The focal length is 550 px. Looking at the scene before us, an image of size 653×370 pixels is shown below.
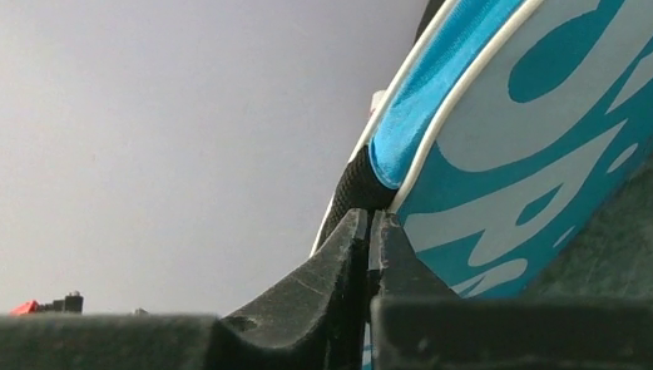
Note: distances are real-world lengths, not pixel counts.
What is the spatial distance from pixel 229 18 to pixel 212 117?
168 millimetres

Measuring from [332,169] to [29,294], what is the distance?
488 mm

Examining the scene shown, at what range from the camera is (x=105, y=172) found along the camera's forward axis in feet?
2.899

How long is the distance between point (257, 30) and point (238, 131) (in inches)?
6.79

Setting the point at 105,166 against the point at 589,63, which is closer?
the point at 589,63

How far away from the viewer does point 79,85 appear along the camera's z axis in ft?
2.883

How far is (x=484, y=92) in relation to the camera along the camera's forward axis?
0.401ft

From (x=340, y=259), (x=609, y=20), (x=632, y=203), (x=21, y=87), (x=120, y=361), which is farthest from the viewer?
(x=21, y=87)

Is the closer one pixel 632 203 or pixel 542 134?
pixel 542 134

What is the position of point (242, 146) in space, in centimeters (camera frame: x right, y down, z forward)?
(-13.4, -6.5, 91.7)

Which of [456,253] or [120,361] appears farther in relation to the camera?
[456,253]

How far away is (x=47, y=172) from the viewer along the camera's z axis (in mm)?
871

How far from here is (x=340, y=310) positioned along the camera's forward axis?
0.080 m

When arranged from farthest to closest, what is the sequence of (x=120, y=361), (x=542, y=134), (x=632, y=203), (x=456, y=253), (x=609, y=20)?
(x=632, y=203) → (x=456, y=253) → (x=542, y=134) → (x=609, y=20) → (x=120, y=361)

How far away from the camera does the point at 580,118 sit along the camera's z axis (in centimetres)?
16.3

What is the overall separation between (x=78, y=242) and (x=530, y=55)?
87.3 cm

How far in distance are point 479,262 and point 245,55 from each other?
0.771m

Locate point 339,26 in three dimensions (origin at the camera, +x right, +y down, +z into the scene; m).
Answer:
(0.024, -0.277, 0.944)

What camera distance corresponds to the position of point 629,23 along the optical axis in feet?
0.430

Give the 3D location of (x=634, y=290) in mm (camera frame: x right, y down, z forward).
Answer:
(180, 62, 301)

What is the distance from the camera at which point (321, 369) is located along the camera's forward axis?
0.054 metres

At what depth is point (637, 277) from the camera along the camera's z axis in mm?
301

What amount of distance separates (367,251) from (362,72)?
864 millimetres
